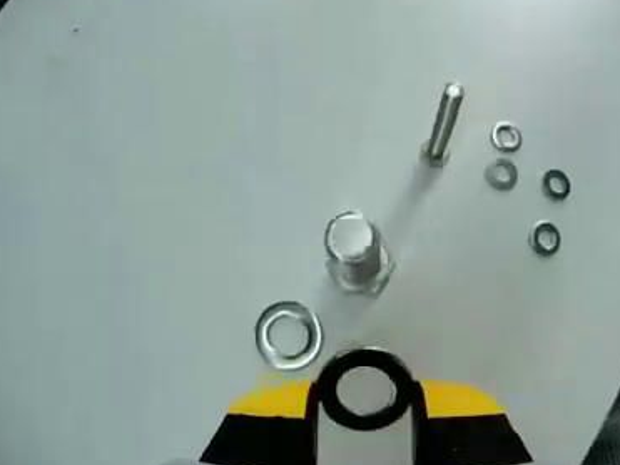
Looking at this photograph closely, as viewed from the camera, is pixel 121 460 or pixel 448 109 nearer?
pixel 448 109

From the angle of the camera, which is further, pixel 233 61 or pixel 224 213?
pixel 233 61

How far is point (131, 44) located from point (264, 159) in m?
0.208

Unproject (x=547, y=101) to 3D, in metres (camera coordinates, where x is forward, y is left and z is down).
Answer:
(0.189, -0.159, -0.091)

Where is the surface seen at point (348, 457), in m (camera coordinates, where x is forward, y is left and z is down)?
(0.165, -0.017, 0.123)

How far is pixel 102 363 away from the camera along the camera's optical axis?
0.669ft

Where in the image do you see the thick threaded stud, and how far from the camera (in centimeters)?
(355,253), 12.2 centimeters

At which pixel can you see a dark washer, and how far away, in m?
(365, 388), 0.173 m

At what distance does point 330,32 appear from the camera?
9.08 inches

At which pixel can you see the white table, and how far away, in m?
(169, 119), 0.237 m

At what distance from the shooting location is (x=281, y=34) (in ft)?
0.782

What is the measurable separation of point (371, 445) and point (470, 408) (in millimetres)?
110

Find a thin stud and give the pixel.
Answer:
(443, 124)

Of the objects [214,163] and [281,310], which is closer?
[281,310]

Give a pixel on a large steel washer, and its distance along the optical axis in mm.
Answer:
(288, 333), 187 mm

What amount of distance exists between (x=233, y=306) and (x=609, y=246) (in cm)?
23.2

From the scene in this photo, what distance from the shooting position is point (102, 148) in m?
0.245

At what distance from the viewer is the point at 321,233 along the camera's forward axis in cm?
19.6

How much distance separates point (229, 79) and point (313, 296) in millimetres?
163

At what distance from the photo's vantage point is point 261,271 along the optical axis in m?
0.198

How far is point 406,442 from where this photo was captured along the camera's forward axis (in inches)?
6.35

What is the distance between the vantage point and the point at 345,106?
0.699ft
